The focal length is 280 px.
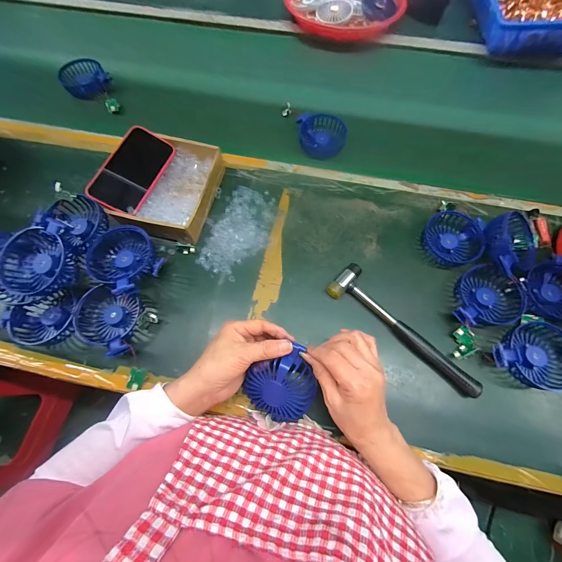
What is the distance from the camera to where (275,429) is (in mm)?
314

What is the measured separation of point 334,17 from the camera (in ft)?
2.16

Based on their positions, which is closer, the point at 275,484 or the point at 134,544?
the point at 134,544

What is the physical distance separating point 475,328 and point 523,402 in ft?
0.37

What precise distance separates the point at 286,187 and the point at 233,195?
9.7cm

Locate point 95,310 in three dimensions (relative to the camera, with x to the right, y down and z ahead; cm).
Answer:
(-28.6, 4.6, 42.6)

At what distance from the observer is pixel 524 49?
24.29 inches

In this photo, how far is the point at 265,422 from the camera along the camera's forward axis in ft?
1.04

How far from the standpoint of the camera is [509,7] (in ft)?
1.97

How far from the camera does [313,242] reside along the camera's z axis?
46.5cm

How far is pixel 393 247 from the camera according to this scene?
1.538ft

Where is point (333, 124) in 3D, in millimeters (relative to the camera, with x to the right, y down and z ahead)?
(104, -307, 541)

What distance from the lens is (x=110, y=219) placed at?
0.44m

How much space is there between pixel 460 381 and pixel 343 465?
207 millimetres

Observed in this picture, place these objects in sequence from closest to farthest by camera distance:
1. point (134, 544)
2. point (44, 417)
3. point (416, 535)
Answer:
point (134, 544) < point (416, 535) < point (44, 417)

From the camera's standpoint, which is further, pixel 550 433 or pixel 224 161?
pixel 224 161

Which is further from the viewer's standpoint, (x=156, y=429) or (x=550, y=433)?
(x=550, y=433)

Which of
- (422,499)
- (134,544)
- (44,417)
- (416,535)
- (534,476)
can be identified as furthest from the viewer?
(44,417)

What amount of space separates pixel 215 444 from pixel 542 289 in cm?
50.8

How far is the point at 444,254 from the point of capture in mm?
452

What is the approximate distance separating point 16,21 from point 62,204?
0.76 meters

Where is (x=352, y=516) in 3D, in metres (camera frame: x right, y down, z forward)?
(0.058, 0.190, 0.222)

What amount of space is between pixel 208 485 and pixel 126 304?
0.29 metres
